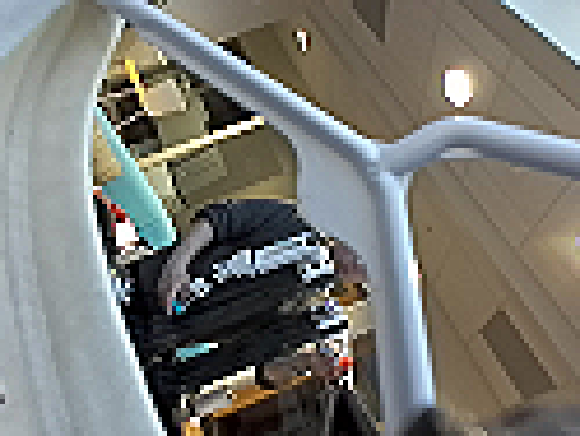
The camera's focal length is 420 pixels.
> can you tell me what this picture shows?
it's a blurry, tilted view past a pale grey branching frame, with someone in a dark top with white lettering behind it and a beige ceiling with lights above.
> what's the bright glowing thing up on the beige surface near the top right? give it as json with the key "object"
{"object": "ceiling light"}
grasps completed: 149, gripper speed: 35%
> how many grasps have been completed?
149 grasps
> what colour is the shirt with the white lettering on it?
the shirt is black.
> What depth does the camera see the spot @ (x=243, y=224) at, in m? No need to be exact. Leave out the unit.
1.21
